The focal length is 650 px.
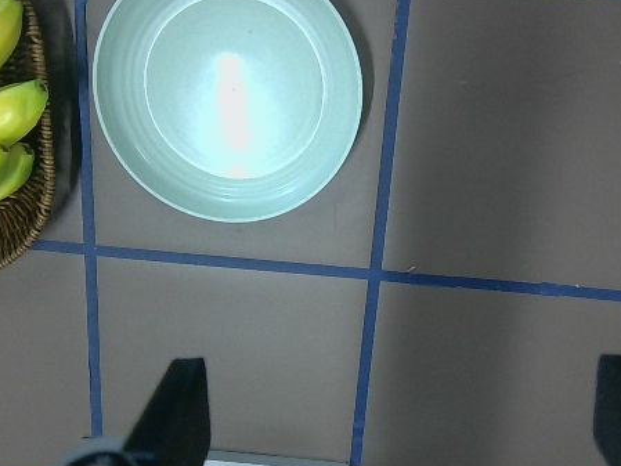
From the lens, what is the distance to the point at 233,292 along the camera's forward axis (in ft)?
1.792

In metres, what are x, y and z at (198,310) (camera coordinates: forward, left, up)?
(0.555, 0.094, -0.065)

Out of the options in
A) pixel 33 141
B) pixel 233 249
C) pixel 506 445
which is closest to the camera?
pixel 33 141

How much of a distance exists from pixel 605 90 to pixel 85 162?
0.401 metres

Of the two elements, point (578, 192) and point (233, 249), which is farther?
point (233, 249)

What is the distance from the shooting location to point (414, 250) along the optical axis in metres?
0.518

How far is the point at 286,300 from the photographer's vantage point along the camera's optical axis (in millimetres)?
544

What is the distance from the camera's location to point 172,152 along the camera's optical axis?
1.641ft

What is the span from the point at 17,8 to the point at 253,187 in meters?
0.200

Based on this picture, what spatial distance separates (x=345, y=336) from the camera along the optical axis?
55.0 centimetres

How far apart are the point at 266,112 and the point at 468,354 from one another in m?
0.262

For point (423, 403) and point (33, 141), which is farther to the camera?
point (423, 403)

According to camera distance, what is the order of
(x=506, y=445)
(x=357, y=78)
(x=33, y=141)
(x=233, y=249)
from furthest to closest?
(x=506, y=445), (x=233, y=249), (x=33, y=141), (x=357, y=78)

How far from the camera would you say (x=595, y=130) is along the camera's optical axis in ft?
1.542

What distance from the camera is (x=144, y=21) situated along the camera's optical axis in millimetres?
465

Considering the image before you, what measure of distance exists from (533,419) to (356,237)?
0.750ft

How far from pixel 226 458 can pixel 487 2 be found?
0.445 metres

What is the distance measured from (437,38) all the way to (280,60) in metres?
0.116

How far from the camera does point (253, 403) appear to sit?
0.581m

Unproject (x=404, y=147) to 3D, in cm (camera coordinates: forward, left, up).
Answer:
(49.0, -7.2, 6.6)

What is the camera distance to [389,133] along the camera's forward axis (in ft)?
1.600

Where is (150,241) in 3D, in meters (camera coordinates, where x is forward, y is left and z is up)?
(0.538, 0.130, -0.007)

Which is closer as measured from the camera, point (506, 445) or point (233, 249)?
point (233, 249)
